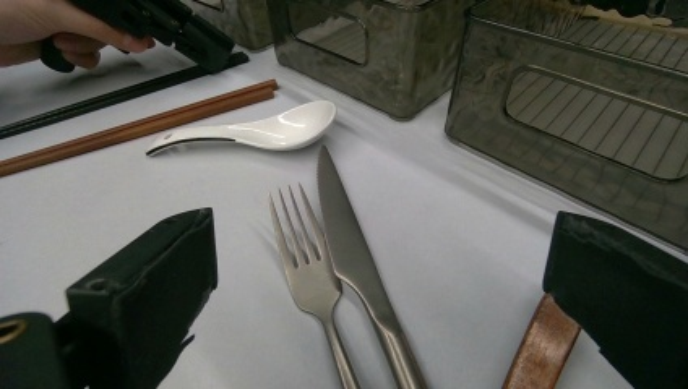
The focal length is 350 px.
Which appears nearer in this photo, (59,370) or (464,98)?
(59,370)

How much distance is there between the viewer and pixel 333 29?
0.250m

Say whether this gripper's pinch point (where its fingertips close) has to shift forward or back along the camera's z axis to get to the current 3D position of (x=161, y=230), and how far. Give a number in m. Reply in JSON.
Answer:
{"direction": "back", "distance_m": 0.041}

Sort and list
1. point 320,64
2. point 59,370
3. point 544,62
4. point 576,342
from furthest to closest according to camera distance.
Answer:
point 320,64 > point 544,62 > point 576,342 > point 59,370

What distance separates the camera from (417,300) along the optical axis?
15.8 cm

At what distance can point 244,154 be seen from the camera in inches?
9.24

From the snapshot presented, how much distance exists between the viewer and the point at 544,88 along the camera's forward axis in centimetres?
26.0

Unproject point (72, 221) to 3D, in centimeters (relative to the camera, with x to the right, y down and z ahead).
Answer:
(-16.0, 1.6, 20.6)

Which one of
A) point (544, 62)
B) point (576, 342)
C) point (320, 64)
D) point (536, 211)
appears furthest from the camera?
point (320, 64)

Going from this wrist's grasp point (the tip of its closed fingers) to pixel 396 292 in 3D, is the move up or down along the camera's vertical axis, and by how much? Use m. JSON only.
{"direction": "down", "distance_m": 0.038}

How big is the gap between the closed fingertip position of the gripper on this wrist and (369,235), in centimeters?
7.3

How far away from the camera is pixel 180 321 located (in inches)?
2.75

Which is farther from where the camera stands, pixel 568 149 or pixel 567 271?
pixel 568 149

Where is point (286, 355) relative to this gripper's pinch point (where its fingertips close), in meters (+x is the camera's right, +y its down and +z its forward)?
(-0.032, 0.060, 0.033)

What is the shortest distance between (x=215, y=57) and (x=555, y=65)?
0.256 meters

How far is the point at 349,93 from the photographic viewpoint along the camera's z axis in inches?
10.48

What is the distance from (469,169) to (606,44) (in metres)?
0.226

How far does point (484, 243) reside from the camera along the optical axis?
0.175m

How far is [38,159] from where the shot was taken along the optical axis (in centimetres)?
24.1

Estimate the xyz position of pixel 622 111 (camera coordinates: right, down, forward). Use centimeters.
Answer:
(18.7, -5.6, 23.4)

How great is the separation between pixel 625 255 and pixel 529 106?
0.210m

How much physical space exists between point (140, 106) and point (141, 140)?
51mm

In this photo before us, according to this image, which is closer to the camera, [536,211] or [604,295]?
[604,295]

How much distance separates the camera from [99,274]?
2.24 inches

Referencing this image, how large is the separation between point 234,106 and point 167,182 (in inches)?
3.21

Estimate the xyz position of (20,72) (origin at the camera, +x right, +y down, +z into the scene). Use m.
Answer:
(-0.318, -0.121, 0.345)

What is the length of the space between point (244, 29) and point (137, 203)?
19.7 cm
